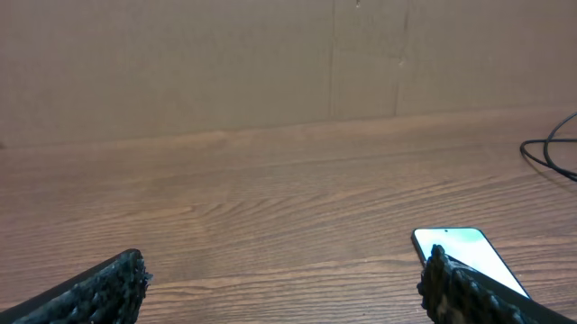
> Along the tool's pointing axis, how far past the tip is the phone near (463, 241)? Reply in plain English.
Looking down the gripper's axis, the fingertips are behind the phone near (463, 241) by 17.0 cm.
> Which direction and how far sideways to align the fingertips with the phone near (463, 241)? Reply in plain English.
The sideways correction needed to align the end effector with the phone near (463, 241) is 18.6 cm right.
